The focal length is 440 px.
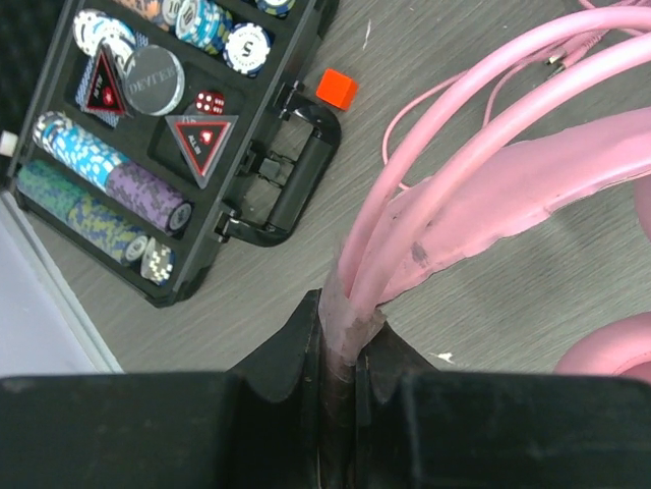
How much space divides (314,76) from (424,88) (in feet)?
0.325

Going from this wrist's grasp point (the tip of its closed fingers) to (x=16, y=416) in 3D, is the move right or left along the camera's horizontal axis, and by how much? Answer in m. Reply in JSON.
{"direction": "left", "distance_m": 0.027}

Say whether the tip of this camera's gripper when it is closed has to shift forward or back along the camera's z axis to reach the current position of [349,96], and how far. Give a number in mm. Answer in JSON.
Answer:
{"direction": "forward", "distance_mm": 232}

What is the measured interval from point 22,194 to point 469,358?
456 millimetres

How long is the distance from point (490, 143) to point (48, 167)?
1.501 feet

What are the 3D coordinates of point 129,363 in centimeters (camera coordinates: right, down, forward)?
(-22.0, 13.4, 50.2)

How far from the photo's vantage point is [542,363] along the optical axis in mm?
367

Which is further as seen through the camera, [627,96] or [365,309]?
[627,96]

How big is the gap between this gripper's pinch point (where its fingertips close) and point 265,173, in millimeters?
264

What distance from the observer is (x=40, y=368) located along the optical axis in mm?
520

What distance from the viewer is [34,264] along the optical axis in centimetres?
56.6

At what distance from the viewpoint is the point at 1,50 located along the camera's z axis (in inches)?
16.28

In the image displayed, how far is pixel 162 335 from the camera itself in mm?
484

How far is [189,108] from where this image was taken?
0.388m

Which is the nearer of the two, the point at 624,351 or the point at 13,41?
the point at 624,351

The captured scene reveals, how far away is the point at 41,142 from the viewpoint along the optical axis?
41.7 centimetres

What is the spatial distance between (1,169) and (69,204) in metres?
0.094

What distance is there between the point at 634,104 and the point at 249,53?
0.305 metres

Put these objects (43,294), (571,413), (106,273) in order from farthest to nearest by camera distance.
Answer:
(43,294) → (106,273) → (571,413)

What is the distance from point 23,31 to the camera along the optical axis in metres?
0.413

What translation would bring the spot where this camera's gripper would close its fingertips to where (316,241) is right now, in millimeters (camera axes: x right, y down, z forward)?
(-12, -21, 268)

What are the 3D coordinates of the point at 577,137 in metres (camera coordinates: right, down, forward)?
(0.063, -0.027, 0.106)

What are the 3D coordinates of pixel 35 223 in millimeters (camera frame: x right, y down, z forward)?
(-339, -24, 525)

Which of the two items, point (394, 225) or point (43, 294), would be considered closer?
point (394, 225)

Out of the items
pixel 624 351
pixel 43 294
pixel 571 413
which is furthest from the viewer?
pixel 43 294

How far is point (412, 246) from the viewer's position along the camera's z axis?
0.098m

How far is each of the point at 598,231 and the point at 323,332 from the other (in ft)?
1.074
